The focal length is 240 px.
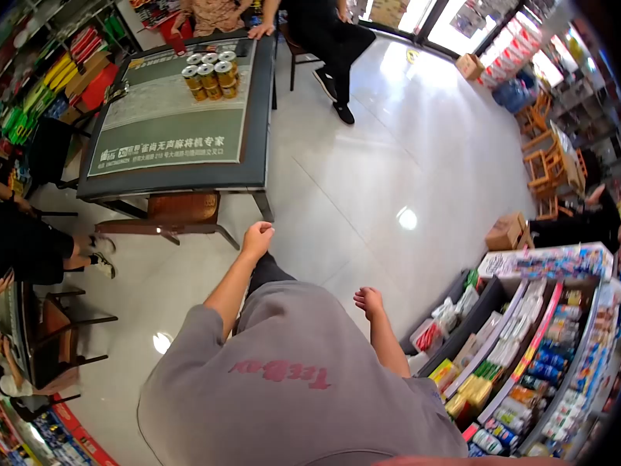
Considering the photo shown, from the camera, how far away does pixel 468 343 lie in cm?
111.8

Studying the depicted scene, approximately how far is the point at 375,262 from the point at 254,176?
105.5 cm

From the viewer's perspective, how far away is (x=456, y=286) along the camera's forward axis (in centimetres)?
151.9

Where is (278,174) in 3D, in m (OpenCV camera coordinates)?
(-0.212, -0.390, 1.558)

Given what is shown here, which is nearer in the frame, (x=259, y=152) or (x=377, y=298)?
(x=377, y=298)

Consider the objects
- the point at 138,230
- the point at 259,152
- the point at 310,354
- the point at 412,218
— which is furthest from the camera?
the point at 412,218

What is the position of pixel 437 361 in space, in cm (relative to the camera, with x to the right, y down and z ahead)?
(78.8, 75.7, 113.6)

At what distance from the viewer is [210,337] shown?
0.297 meters

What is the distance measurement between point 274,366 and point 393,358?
1.268 feet

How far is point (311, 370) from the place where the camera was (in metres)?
0.230

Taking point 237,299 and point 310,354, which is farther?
point 237,299

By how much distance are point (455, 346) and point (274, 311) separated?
4.200 feet

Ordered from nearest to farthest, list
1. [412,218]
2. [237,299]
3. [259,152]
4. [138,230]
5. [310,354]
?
[310,354], [237,299], [138,230], [259,152], [412,218]

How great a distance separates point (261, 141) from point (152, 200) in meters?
0.651

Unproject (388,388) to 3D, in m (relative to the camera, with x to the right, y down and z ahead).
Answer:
(0.106, 0.200, 0.251)

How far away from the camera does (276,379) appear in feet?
0.666

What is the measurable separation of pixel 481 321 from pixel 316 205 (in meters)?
1.371

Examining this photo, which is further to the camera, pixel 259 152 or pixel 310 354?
pixel 259 152

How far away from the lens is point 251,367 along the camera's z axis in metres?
0.216

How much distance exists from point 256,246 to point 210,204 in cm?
57.2

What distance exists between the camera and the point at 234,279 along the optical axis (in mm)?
497

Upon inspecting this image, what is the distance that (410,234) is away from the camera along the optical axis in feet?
5.321

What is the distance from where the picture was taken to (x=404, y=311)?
4.927 ft
